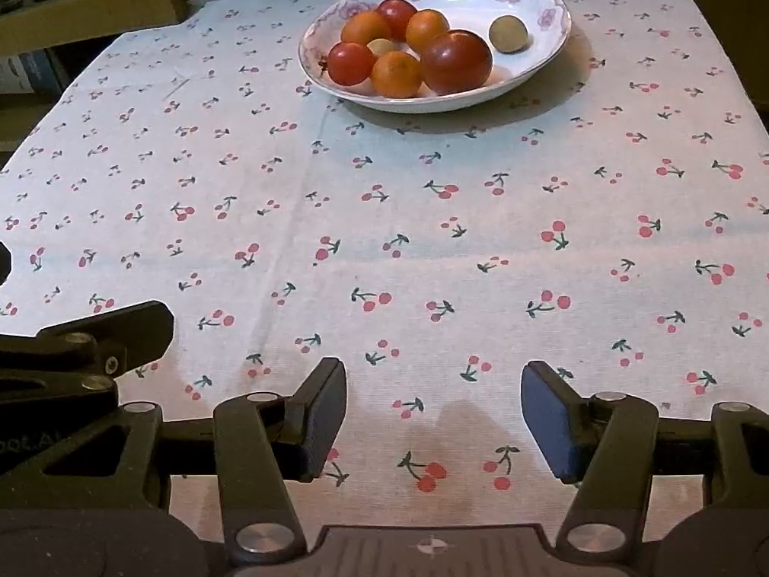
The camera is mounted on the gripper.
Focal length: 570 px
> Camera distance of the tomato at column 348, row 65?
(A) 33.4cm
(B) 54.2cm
(A)
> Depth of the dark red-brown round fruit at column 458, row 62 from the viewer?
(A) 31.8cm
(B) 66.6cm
(A)
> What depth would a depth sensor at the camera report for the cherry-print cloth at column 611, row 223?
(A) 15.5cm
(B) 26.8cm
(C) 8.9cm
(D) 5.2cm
(B)
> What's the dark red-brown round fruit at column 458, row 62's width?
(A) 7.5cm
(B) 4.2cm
(B)
